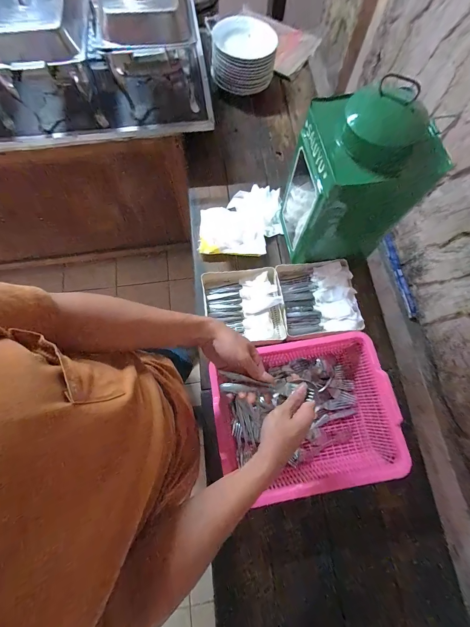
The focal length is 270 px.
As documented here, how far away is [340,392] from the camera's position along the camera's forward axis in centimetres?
68.3

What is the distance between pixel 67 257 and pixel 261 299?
1155mm

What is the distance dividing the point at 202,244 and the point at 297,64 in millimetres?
973

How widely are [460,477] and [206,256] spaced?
1.456 m

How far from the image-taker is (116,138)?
867 mm

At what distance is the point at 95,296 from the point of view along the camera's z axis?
38.8 cm

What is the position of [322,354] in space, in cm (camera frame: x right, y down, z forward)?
(23.3, 10.9, 70.7)

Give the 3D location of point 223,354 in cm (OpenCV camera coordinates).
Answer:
(-1.9, 6.9, 45.1)

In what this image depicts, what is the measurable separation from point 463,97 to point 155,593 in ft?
5.525

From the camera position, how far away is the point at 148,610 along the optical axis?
298 mm

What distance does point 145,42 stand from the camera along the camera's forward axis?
2.250 feet

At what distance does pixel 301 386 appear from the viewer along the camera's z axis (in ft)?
1.477

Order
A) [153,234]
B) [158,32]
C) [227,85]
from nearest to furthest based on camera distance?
[158,32] < [227,85] < [153,234]

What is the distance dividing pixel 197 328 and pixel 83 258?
4.110ft

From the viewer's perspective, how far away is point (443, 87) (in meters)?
1.091

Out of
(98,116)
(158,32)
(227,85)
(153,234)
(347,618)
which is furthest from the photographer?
(153,234)

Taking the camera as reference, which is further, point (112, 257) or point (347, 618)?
point (112, 257)

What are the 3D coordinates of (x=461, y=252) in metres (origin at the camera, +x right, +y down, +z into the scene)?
(0.928, -0.248, 1.089)

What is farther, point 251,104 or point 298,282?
point 251,104

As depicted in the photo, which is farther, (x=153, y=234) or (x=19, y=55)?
(x=153, y=234)

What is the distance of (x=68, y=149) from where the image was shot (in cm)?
87.9

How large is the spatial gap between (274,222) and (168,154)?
46.5 cm

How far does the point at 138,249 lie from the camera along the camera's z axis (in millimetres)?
1469
